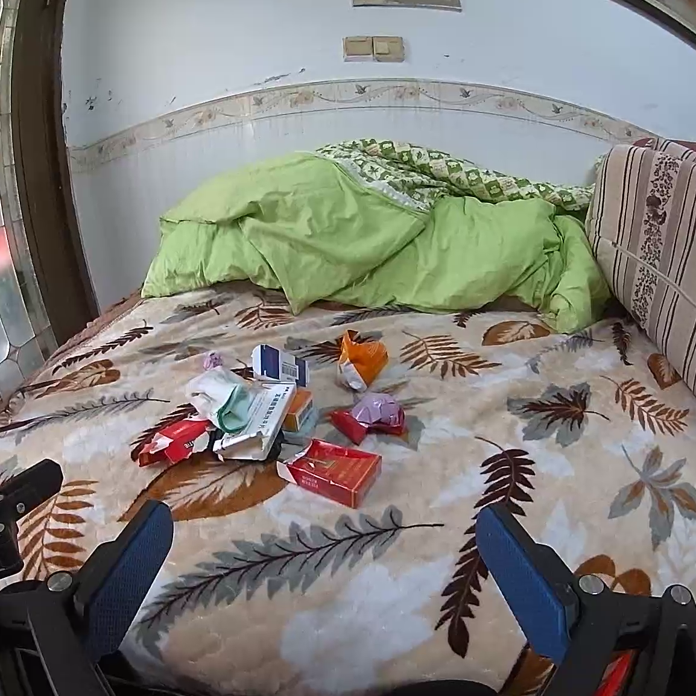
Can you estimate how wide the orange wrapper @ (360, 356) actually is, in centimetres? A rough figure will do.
6 cm
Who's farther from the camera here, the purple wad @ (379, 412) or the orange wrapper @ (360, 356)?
The orange wrapper
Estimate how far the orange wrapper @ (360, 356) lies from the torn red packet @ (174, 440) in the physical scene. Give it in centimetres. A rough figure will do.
25 cm
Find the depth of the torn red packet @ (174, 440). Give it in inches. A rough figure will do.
13 in
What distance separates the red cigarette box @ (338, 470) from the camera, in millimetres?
342 mm
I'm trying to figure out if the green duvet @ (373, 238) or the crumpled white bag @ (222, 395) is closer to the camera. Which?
The crumpled white bag
